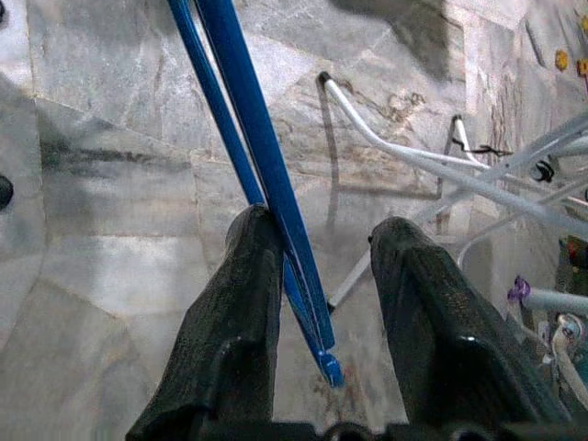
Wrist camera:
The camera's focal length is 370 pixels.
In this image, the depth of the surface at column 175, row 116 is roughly 29.5 in.
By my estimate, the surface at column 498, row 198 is 24.2 in from the camera.
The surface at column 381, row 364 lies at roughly 40.2 in from the camera.
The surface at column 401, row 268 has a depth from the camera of 3.0 in.
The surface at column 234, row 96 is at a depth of 2.7 in.
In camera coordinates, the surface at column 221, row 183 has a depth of 31.3 in.
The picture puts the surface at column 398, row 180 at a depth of 42.2 in.
